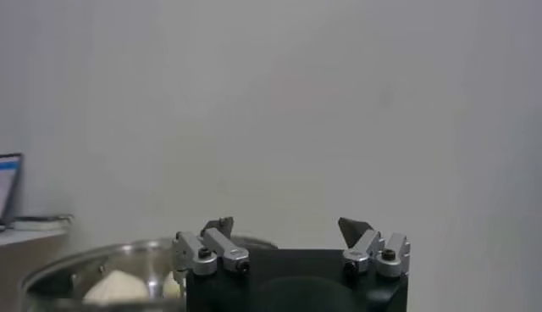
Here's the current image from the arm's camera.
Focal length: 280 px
Input: What depth would a depth sensor at the camera report for the point at [412, 121]?
Output: Roughly 48.2 centimetres.
Input: Looking at this photo, what's the depth of the point at [451, 242]?
Output: Roughly 47.0 centimetres.
Input: Is the point at [301, 143] more distant from the camera than 100 centimetres? (yes/no)
Output: No.
Input: How far away does the point at [424, 163] sit from the point where this was shot?
Output: Roughly 48.1 centimetres.
Input: Say whether the point at [290, 102] is located less than 80 centimetres from the camera that shot this. (yes/no)
Output: Yes.
Input: Tell me the distance from the camera to the point at [280, 56].
Output: Roughly 54.7 centimetres.
